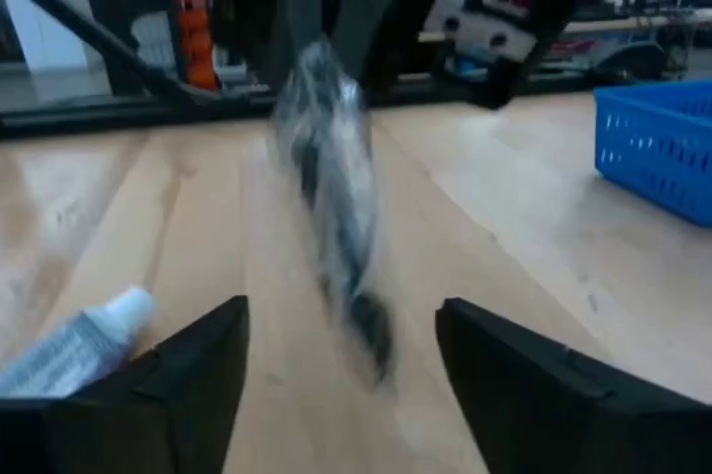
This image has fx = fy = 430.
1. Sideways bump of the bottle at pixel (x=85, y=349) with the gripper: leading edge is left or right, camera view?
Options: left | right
left
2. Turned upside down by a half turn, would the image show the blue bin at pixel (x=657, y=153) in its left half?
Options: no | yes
yes
